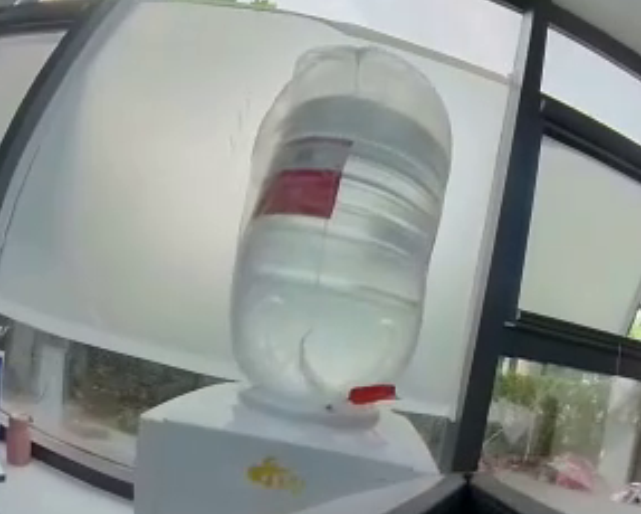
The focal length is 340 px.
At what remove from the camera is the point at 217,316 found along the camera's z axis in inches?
38.45

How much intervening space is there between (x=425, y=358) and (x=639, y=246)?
1.012 metres

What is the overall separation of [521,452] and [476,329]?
587mm

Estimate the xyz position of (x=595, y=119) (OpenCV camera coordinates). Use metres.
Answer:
(0.966, -0.583, 0.965)

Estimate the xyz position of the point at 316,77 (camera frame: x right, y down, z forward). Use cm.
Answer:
(-1.7, -22.5, 42.8)

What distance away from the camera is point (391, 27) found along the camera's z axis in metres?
1.178

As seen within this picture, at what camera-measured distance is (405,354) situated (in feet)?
1.312

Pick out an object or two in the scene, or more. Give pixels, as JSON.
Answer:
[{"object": "upturned clear bottle", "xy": [338, 229]}]

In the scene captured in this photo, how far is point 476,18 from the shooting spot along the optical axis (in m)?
1.179

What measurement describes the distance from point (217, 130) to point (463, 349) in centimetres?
99.8

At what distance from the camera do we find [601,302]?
90.4 centimetres

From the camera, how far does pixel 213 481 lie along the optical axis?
28.5 centimetres

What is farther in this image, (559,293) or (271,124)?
(559,293)

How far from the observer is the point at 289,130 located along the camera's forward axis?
429 millimetres

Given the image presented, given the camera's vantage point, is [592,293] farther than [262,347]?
Yes

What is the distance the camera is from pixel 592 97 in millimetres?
1086

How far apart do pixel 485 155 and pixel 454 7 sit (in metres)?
0.725

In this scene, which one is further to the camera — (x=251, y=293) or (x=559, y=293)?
(x=559, y=293)
